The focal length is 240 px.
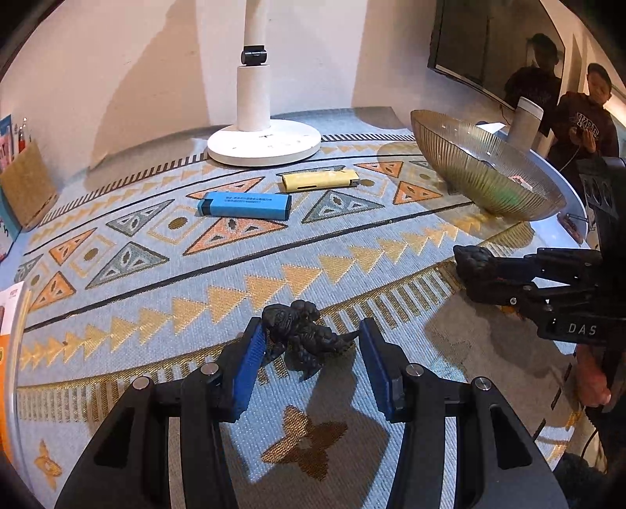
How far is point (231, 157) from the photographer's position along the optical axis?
0.809 feet

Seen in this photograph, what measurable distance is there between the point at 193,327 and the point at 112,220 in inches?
6.84

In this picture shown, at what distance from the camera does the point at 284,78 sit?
0.319 metres

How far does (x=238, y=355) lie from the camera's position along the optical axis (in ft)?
0.270

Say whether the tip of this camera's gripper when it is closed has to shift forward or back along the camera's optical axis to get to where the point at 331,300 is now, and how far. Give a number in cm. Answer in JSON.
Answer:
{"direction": "forward", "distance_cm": 2.1}

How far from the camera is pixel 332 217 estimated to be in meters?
0.207

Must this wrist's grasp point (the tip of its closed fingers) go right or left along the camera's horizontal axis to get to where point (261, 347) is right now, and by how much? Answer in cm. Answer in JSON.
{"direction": "left", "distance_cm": 2.2}

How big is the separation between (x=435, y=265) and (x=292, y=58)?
384 millimetres

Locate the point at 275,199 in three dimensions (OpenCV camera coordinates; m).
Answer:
(-0.029, -0.052, 0.197)

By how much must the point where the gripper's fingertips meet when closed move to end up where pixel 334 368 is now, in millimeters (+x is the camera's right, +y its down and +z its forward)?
(14, 23, -9)

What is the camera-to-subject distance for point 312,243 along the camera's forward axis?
18.4 centimetres

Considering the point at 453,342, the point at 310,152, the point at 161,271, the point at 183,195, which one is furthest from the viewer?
the point at 310,152

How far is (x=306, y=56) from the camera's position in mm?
299

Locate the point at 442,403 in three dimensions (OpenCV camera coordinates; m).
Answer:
(0.039, 0.042, 0.054)

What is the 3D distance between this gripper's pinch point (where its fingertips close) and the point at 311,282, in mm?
36

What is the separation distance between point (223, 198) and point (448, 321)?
8.03 inches

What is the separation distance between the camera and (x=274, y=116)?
0.366m

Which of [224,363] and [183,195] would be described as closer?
[224,363]

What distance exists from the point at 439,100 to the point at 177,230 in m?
0.637

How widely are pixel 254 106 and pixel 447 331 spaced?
34.0cm

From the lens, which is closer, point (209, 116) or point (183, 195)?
point (183, 195)

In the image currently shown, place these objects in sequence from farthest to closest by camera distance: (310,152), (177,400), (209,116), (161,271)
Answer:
(209,116) > (310,152) > (161,271) > (177,400)

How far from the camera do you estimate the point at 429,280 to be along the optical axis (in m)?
0.167

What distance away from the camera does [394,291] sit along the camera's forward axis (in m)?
0.158

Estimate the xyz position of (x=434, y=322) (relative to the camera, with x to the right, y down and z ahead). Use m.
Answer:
(0.083, 0.041, 0.143)

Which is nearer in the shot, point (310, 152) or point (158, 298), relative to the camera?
point (158, 298)

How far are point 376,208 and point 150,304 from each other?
0.209 meters
